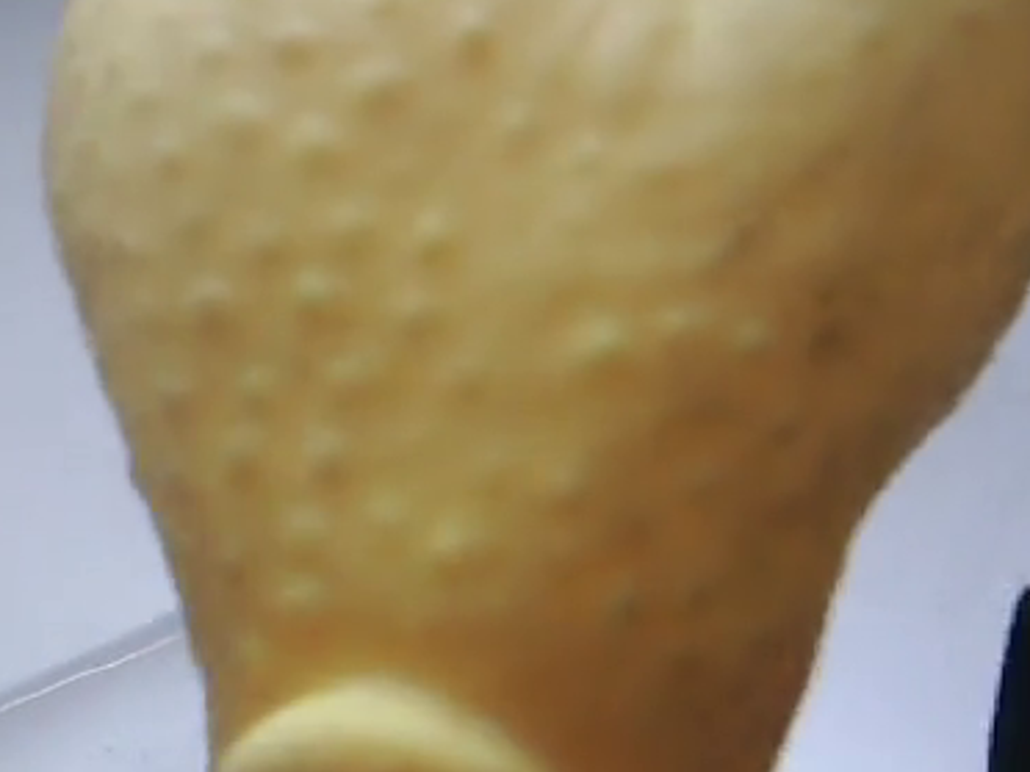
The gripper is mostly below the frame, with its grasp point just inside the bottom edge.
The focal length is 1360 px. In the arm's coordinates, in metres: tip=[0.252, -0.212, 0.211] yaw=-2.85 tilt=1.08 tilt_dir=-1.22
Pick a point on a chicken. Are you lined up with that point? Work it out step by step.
Chicken: pixel (544, 366)
Where the gripper would land, going straight down: (476, 747)
Offset right in the picture ≈ 0.009 m
Offset up in the picture ≈ -0.003 m
Picture right, in the arm's axes = (cos(yaw), sin(yaw)) = (cos(-2.85), sin(-2.85)) = (-0.958, -0.287)
Picture up, in the arm's axes = (-sin(yaw), cos(yaw)) = (0.287, -0.958)
Move = offset right × picture right + offset up × picture up = 0.009 × (-0.958, -0.287) + (-0.003) × (0.287, -0.958) = (-0.009, 0.000) m
Goal = tip + move = (0.252, -0.212) + (-0.009, 0.000) = (0.243, -0.212) m
Distance to move = √((-0.009)² + 0.000²) = 0.009 m
Lined up (within 0.02 m)? 0.009 < 0.02, so yes
